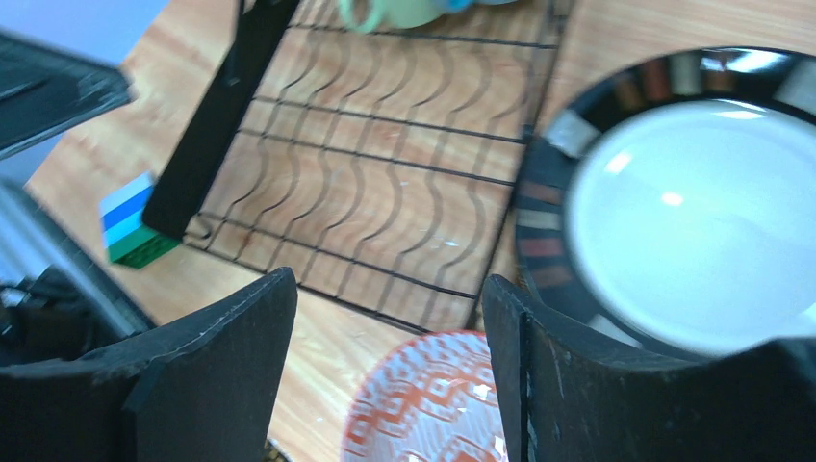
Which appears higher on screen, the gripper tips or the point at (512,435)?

the gripper tips

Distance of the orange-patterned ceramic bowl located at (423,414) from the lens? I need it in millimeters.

239 mm

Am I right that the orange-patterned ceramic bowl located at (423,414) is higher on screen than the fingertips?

no

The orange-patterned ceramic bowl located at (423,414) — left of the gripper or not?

no

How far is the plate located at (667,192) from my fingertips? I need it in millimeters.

209 mm

